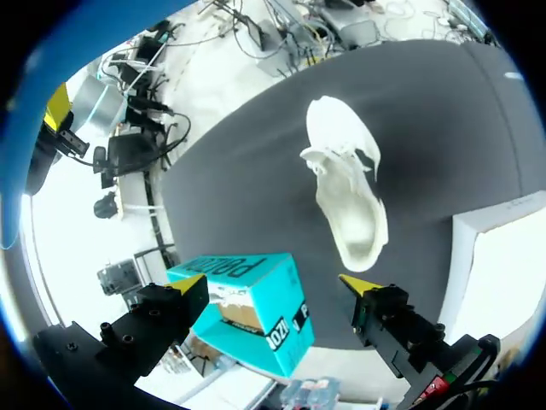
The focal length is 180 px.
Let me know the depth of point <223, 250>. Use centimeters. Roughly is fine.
Close to 54 cm.
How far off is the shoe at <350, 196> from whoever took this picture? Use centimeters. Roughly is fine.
Its depth is about 22 cm.
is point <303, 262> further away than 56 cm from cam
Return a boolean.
False
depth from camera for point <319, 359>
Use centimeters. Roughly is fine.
It's 136 cm away.
